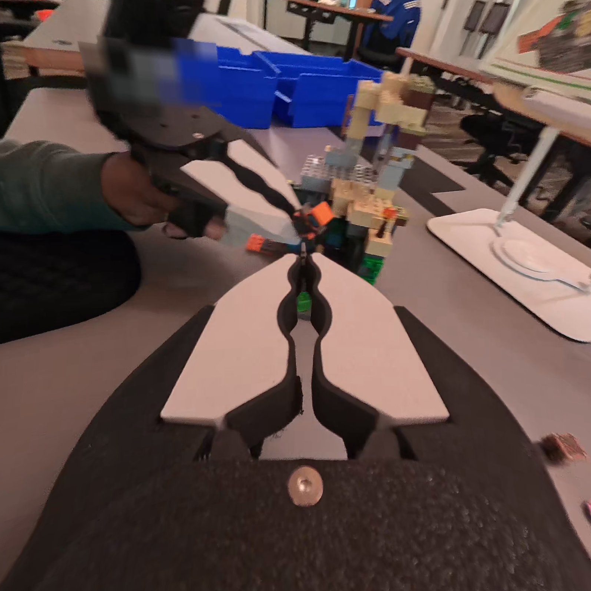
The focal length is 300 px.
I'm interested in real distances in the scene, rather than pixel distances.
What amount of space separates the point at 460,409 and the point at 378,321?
0.03 metres

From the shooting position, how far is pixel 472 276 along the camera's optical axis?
1.139 ft

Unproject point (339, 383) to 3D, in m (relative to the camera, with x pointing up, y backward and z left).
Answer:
(-0.021, -0.072, -0.010)

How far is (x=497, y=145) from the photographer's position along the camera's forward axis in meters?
1.87

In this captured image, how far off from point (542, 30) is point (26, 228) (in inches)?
21.97

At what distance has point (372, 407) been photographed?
67mm

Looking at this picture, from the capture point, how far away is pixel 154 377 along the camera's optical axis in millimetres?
75

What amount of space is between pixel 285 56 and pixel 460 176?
0.51 metres

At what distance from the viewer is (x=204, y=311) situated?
0.10 m

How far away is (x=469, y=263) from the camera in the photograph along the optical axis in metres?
0.36

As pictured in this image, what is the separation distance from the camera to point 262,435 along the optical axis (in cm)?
7.6

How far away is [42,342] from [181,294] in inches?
3.97

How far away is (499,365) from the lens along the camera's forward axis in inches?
10.39

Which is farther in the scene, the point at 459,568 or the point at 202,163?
the point at 202,163

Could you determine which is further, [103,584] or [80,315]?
[80,315]

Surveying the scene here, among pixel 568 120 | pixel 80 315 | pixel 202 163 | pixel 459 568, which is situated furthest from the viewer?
pixel 568 120

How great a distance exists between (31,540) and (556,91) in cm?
45.9

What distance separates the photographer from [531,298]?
1.073ft

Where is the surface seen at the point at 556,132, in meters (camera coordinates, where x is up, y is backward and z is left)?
(0.189, -0.323, -0.301)

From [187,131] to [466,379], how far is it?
0.23 meters

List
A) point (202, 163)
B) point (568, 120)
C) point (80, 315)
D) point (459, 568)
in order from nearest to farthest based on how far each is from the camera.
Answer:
point (459, 568), point (202, 163), point (80, 315), point (568, 120)

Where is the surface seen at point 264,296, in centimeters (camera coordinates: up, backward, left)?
(0.0, -10.0, 1.0)
